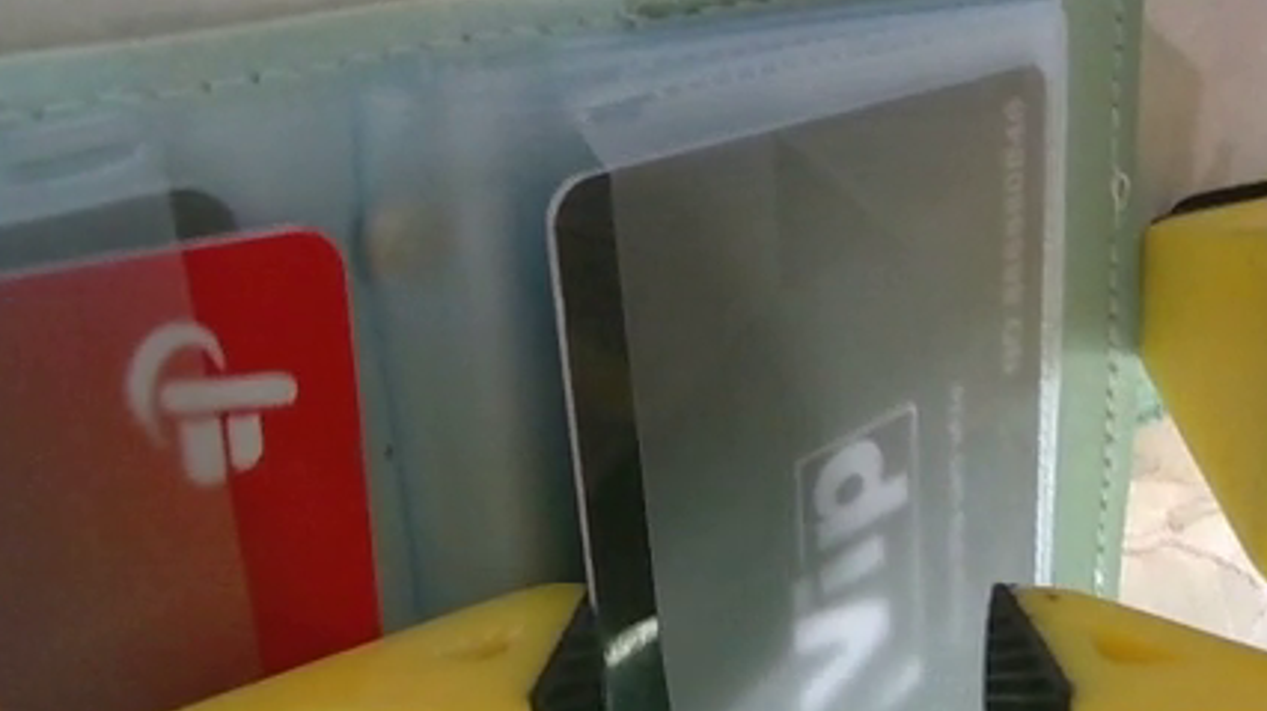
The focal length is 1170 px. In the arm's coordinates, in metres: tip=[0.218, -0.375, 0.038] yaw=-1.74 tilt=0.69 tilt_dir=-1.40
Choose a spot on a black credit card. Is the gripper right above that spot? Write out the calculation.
Black credit card: pixel (813, 382)
Where the gripper would land: (753, 609)
Offset right in the picture: about 0.007 m
Offset up in the picture: about 0.018 m
Picture right, in the arm's axes = (cos(yaw), sin(yaw)) = (cos(-1.74), sin(-1.74)) = (-0.168, -0.986)
Picture up, in the arm's axes = (-sin(yaw), cos(yaw)) = (0.986, -0.168)
Move = offset right * picture right + offset up * picture up = 0.007 * (-0.168, -0.986) + 0.018 * (0.986, -0.168) = (0.017, -0.010) m
Target = tip + move = (0.218, -0.375) + (0.017, -0.010) = (0.235, -0.385) m
Length of the move = sqrt(0.017^2 + (-0.010)^2) = 0.01972 m
Lined up (within 0.02 m)? 0.01972 < 0.02, so yes
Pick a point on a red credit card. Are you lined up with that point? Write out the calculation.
Red credit card: pixel (99, 471)
Where the gripper would land: (753, 609)
Offset right in the picture: about -0.044 m
Offset up in the picture: about 0.025 m
Picture right, in the arm's axes = (cos(yaw), sin(yaw)) = (cos(-1.74), sin(-1.74)) = (-0.168, -0.986)
Picture up, in the arm's axes = (-sin(yaw), cos(yaw)) = (0.986, -0.168)
Move = offset right * picture right + offset up * picture up = -0.044 * (-0.168, -0.986) + 0.025 * (0.986, -0.168) = (0.032, 0.039) m
Target = tip + move = (0.218, -0.375) + (0.032, 0.039) = (0.250, -0.336) m
Length of the move = sqrt(0.032^2 + 0.039^2) = 0.050 m
Lined up (within 0.02 m)? 0.050 >= 0.02, so no
